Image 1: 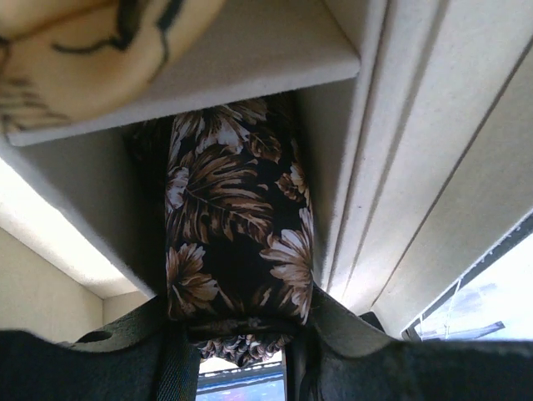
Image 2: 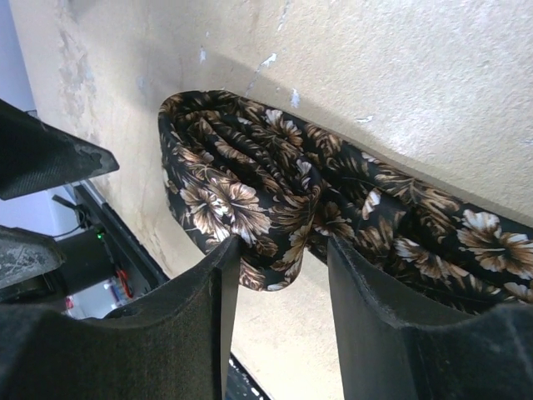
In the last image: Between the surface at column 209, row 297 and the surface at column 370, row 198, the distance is 69 mm.
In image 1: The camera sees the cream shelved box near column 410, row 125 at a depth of 72 mm.
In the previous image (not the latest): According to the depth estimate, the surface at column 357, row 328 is 77 mm from the camera.
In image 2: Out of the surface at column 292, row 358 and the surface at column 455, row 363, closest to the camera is the surface at column 455, row 363.
